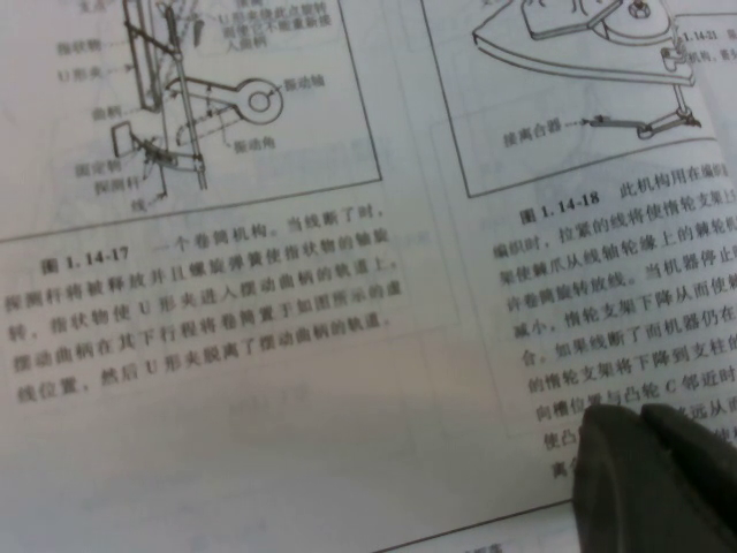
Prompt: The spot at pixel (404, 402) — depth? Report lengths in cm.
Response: 12.7

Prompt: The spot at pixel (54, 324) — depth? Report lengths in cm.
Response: 12.8

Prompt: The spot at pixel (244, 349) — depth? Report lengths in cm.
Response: 12.8

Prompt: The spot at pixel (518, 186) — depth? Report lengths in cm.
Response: 13.6

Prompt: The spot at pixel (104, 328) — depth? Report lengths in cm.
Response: 12.8

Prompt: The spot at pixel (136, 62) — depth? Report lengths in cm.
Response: 13.9

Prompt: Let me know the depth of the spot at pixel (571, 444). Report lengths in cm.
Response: 12.6

